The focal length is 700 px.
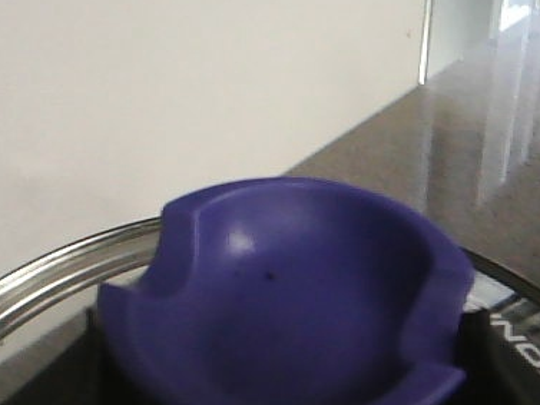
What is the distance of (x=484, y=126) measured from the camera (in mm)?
680

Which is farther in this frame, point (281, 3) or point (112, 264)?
point (281, 3)

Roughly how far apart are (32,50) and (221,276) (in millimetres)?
282

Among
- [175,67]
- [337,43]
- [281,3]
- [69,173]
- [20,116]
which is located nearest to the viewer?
[20,116]

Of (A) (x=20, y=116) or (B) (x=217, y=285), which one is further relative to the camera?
(A) (x=20, y=116)

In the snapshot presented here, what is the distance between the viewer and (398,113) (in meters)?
0.70

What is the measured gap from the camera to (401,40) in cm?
70.3

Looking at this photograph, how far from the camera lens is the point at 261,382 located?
0.360ft

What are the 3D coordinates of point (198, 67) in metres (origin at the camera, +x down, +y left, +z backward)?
(-0.091, 0.048, -0.471)

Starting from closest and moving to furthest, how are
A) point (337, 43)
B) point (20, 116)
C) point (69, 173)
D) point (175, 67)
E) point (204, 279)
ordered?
1. point (204, 279)
2. point (20, 116)
3. point (69, 173)
4. point (175, 67)
5. point (337, 43)

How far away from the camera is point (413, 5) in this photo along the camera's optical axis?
69.7 centimetres

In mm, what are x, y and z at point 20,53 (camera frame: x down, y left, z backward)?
(-76, 127, -362)

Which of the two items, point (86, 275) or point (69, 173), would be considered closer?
point (86, 275)

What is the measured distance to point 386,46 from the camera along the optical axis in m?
0.68

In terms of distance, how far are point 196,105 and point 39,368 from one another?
399 mm

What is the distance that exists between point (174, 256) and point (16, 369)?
39 mm

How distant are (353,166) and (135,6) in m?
0.26

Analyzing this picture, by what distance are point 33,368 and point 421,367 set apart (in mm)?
54

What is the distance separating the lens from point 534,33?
3.034ft

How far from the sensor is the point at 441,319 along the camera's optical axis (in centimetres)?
11.2

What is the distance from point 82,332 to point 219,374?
0.90 inches

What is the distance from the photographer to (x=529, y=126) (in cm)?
68.2

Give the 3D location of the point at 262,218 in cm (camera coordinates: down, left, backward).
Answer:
(0.3, 0.1, -13.4)
